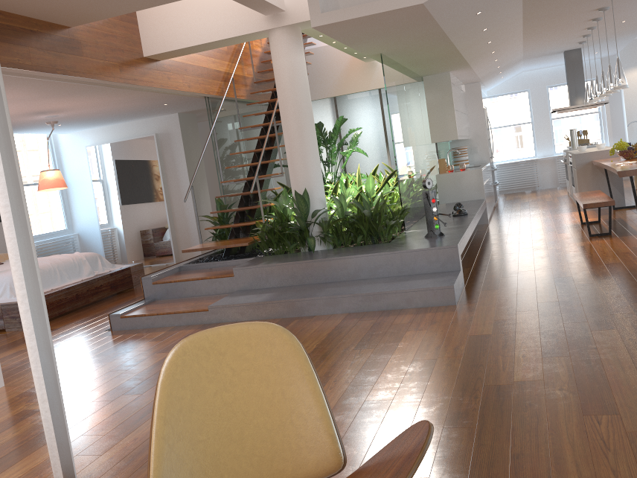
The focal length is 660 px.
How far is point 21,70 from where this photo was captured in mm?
5152

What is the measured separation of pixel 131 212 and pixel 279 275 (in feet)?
17.8

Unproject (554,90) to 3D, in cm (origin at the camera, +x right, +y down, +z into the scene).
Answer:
(501, -316, 1398)

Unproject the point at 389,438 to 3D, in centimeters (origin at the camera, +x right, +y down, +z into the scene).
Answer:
(30, 85, 284)

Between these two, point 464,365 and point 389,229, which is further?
point 389,229

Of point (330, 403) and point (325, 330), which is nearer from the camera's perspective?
point (330, 403)

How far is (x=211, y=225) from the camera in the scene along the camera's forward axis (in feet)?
36.3

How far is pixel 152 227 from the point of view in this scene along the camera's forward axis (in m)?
10.7

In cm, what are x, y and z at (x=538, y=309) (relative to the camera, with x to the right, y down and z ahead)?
(151, 48, 455)

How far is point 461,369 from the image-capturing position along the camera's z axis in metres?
3.56

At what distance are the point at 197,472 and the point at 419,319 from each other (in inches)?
121

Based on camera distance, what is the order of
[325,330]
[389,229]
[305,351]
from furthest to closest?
[389,229] > [325,330] > [305,351]

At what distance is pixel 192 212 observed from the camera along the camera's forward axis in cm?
1055

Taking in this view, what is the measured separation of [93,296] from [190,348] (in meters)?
6.07

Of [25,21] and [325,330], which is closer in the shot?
[325,330]

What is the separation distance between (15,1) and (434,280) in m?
3.80

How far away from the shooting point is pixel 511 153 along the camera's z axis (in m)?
14.4

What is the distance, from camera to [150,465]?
1.84 metres

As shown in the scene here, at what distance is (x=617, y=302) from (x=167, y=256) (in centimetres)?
765

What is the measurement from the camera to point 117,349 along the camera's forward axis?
17.2ft

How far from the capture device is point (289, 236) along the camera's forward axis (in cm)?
652

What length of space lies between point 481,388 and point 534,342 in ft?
2.49

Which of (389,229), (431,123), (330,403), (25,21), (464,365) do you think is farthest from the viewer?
(431,123)
